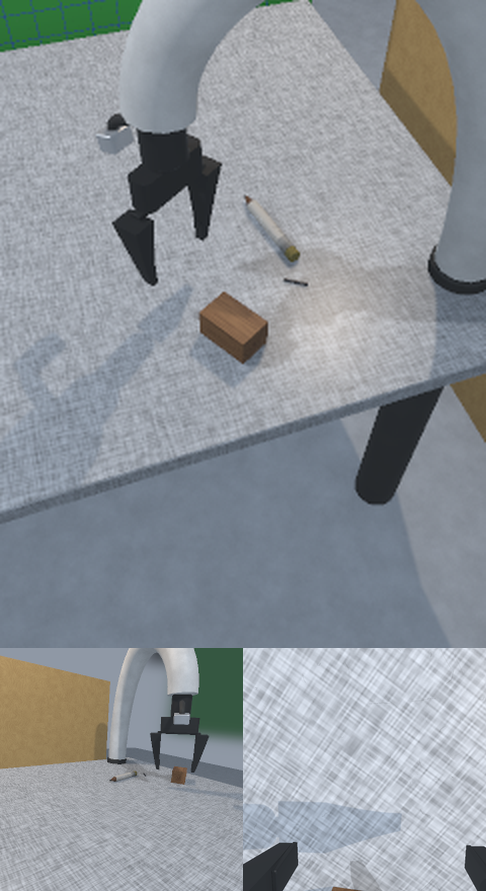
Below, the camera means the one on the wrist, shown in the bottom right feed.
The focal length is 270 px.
1. How far back from the lens is point column 291, row 721?
About 196 mm from the camera.
2. Pick the nearer of point column 477, row 660 and point column 313, row 823.
The closer one is point column 477, row 660.
3. Estimate how far from the lens point column 403, row 809 is.
Somewhere near 202 mm.
4. What's the camera depth reading for point column 279, row 717?
The camera is 197 mm from point column 279, row 717.
5. Please tell me the depth of point column 416, row 755 as seen from the camera.
192 mm.
6. Need depth of point column 392, row 842 from the camera.
210 mm from the camera.
